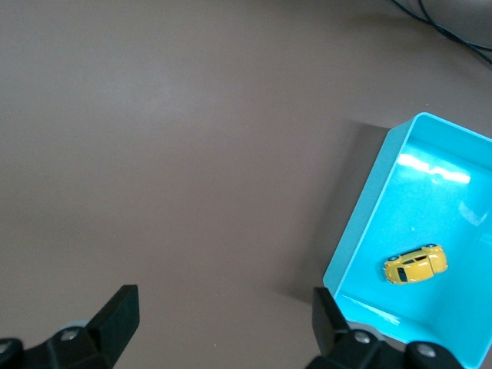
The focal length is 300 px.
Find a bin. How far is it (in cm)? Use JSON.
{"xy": [354, 239], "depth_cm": 45.8}
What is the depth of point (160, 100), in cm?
52.9
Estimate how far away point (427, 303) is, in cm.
53.9
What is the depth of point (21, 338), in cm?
56.3
